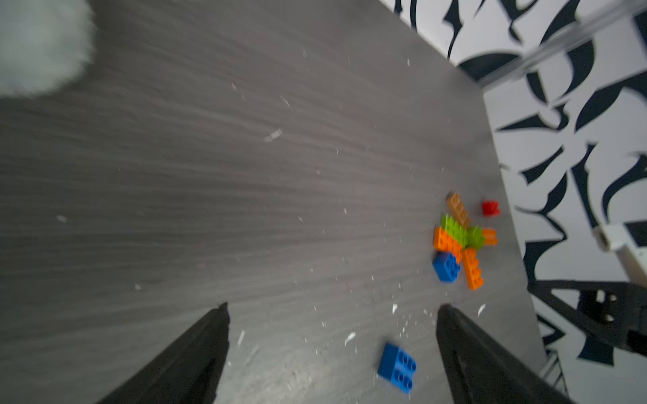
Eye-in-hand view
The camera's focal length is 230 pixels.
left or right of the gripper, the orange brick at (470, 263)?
right

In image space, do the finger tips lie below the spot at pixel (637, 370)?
no

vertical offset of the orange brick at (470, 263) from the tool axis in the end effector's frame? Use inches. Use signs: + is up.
-8.0

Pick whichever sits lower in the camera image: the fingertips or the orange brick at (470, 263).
the fingertips

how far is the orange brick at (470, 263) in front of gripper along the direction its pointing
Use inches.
10.0

